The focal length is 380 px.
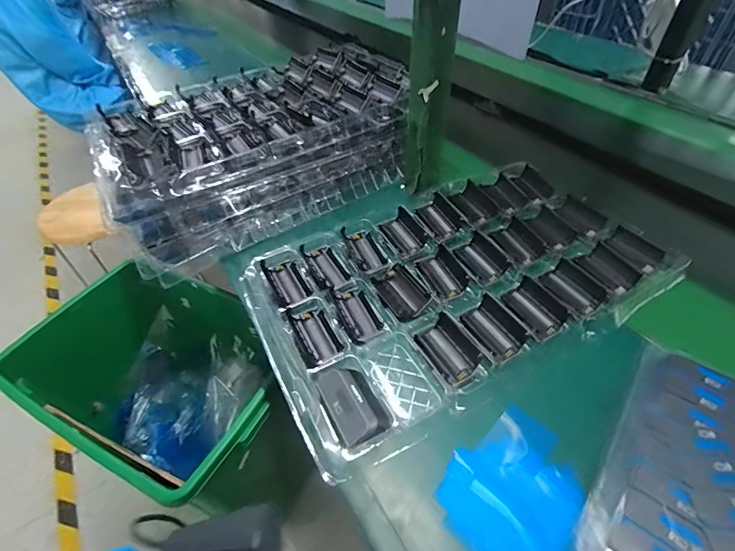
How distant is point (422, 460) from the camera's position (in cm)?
35.0

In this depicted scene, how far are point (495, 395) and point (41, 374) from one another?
2.771ft

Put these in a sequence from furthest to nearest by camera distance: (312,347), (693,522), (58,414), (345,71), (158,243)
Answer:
(345,71), (58,414), (158,243), (312,347), (693,522)

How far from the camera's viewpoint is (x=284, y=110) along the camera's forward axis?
588 mm

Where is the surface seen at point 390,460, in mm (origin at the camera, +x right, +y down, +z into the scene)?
(21, 169, 350)

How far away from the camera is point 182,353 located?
0.907 metres

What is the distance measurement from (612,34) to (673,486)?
5.195 ft

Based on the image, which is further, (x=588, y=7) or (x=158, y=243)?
(x=588, y=7)

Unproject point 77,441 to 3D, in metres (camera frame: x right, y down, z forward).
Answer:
(-0.407, 0.232, 0.537)

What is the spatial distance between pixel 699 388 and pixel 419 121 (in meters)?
0.440

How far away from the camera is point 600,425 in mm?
352

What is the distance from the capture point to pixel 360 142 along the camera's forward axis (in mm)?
595

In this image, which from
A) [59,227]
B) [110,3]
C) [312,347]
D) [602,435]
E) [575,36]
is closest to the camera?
[602,435]

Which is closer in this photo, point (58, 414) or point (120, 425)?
point (58, 414)

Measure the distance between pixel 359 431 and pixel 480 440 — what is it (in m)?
0.114

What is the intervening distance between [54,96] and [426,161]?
165.4cm

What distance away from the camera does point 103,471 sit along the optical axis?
3.439ft

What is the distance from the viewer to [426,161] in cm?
58.0

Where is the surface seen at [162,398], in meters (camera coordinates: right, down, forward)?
(-0.470, 0.282, 0.878)

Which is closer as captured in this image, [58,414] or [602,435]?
[602,435]

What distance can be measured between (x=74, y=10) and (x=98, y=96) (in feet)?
3.040

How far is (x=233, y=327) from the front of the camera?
0.946 m

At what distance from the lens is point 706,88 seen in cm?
114.7
